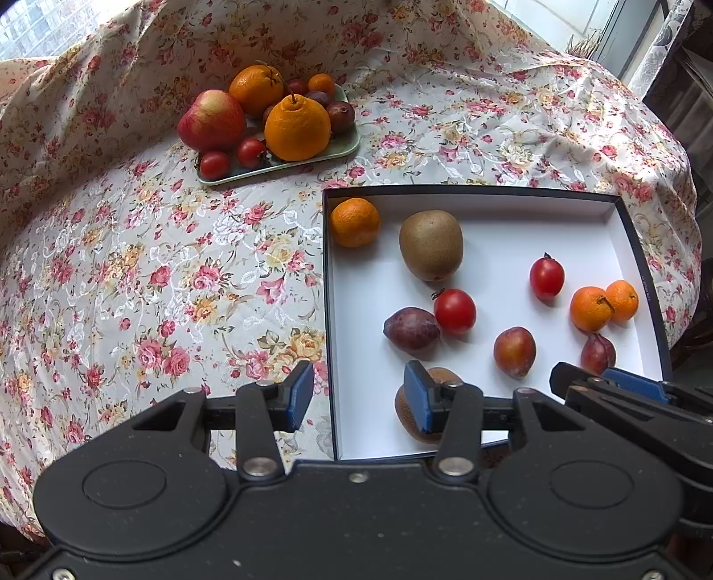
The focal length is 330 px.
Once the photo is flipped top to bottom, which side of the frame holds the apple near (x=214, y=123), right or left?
Left

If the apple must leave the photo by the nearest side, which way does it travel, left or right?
Left

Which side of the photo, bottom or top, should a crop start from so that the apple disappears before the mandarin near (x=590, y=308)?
Top

